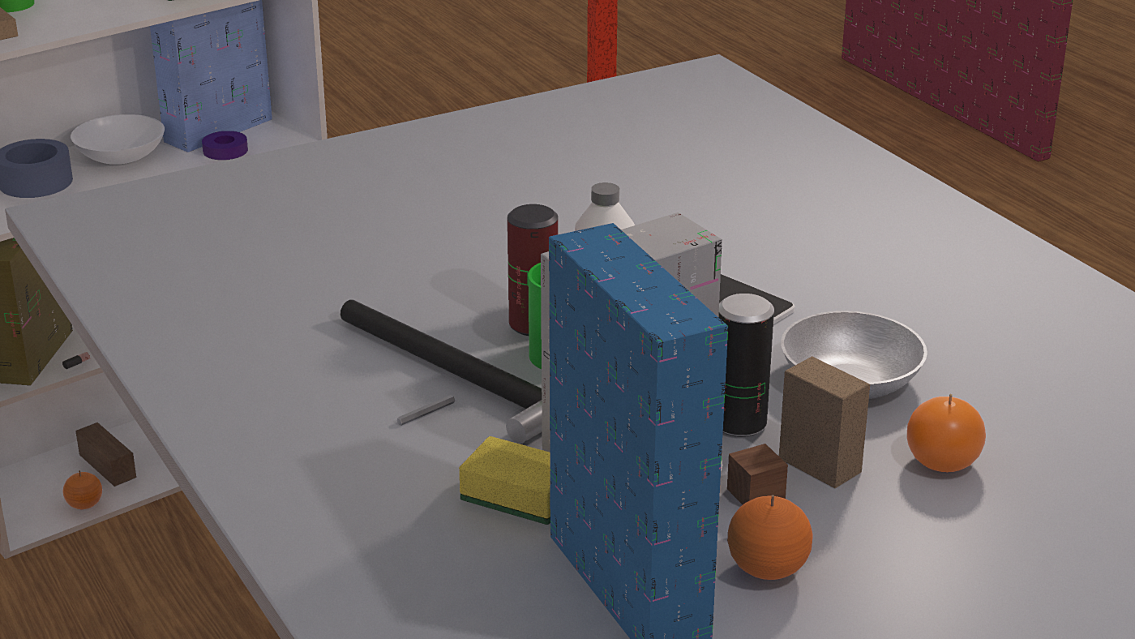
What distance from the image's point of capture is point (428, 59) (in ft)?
15.22

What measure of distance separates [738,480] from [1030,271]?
1.904ft

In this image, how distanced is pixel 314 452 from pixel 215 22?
1.25 metres

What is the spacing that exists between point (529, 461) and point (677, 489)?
11.27 inches

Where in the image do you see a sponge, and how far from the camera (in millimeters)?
(508, 479), 1629 millimeters

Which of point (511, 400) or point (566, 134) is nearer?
point (511, 400)

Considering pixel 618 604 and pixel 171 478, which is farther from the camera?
pixel 171 478

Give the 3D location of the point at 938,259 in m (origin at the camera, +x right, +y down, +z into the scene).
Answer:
(0.425, -0.069, 2.081)

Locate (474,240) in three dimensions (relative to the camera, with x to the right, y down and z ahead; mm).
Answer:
(-109, -92, 2121)

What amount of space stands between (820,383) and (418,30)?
131.24 inches

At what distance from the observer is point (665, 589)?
4.714ft

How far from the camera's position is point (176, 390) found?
1831mm

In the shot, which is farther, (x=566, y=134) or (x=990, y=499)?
(x=566, y=134)

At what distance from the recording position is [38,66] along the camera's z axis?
2.77 meters

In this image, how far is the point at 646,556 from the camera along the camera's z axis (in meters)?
1.42

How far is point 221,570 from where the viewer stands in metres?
2.79

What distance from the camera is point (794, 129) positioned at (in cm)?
240.3

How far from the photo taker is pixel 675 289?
138.9 cm
